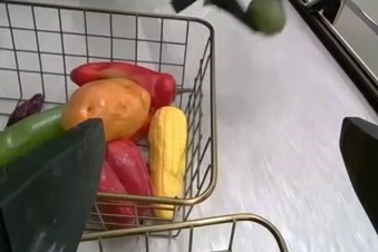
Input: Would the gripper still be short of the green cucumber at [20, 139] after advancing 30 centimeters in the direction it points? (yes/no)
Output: No
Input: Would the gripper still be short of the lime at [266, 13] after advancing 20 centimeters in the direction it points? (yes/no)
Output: Yes
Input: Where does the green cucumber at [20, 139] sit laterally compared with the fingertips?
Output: Left by 170 millimeters
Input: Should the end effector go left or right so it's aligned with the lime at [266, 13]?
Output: Right
